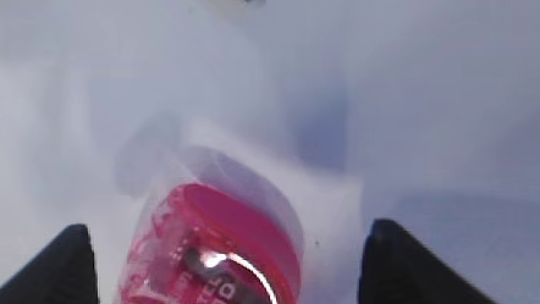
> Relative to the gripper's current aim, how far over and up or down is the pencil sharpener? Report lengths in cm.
0.3 cm to the left / 1.5 cm down
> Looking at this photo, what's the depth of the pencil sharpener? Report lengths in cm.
~13.0 cm
